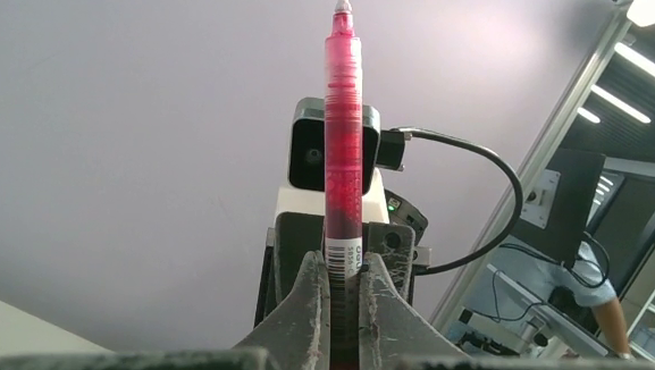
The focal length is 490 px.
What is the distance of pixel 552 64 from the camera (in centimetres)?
83.4

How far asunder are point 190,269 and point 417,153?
0.45 m

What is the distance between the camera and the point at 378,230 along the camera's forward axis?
219mm

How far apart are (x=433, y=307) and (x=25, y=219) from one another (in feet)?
2.40

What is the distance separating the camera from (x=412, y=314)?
0.304 ft

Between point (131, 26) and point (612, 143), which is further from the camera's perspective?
point (612, 143)

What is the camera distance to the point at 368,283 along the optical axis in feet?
0.37

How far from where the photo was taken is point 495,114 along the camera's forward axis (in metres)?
0.84

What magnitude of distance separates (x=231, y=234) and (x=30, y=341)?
1.122 feet

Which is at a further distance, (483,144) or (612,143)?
(612,143)

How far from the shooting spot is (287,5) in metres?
0.82

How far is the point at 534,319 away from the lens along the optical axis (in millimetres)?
962

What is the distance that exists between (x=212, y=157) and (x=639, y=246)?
14.696 ft

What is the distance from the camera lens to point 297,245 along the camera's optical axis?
218 mm

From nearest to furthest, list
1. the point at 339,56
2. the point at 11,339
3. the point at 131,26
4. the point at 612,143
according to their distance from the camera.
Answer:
the point at 339,56, the point at 11,339, the point at 131,26, the point at 612,143

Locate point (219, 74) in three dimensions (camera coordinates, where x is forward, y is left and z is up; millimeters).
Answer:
(831, 178, 184)

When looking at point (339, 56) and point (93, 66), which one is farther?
point (93, 66)

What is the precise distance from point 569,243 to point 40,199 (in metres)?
0.93

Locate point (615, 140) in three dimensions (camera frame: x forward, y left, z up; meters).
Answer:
(4.277, -2.613, 0.407)

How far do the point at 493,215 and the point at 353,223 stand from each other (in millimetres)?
800

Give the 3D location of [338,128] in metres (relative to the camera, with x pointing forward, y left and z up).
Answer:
(0.122, -0.003, 0.014)

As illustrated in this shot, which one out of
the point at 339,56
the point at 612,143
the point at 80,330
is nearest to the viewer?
the point at 339,56

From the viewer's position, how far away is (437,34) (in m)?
0.83
